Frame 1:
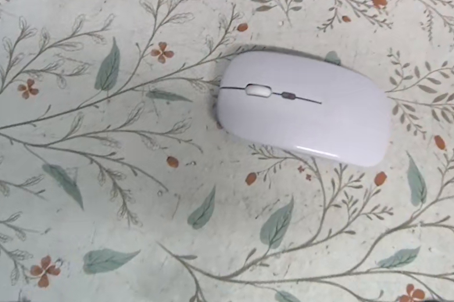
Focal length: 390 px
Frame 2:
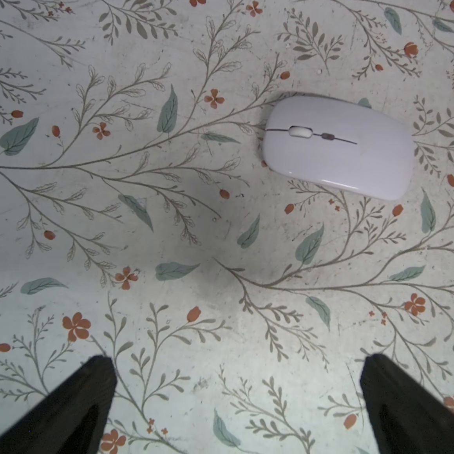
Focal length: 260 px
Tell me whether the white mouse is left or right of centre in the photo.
right
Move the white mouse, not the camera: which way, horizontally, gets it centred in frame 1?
left
